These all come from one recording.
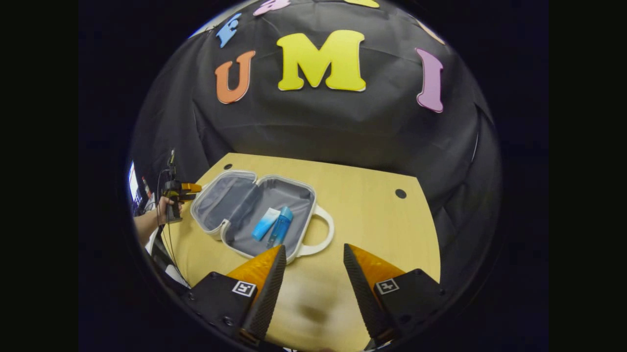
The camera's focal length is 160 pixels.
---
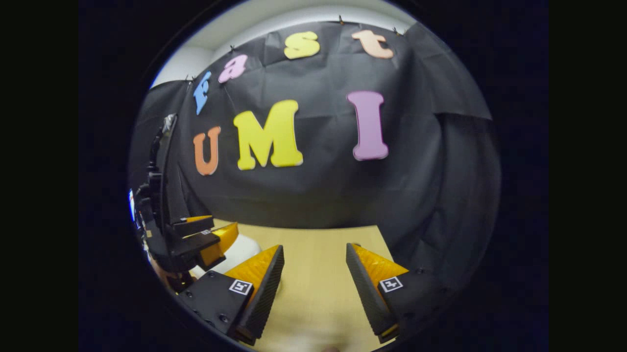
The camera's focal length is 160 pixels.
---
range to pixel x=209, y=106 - 0.660 m
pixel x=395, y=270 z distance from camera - 0.081 m
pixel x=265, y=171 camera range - 0.686 m
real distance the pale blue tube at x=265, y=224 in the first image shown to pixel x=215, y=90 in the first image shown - 0.841 m
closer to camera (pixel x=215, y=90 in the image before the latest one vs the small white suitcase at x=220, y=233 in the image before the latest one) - the small white suitcase at x=220, y=233 in the image before the latest one
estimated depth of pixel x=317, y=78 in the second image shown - 0.545 m
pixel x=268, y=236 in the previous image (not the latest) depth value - 0.405 m
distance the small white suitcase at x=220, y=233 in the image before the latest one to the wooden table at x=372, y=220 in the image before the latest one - 0.471 m
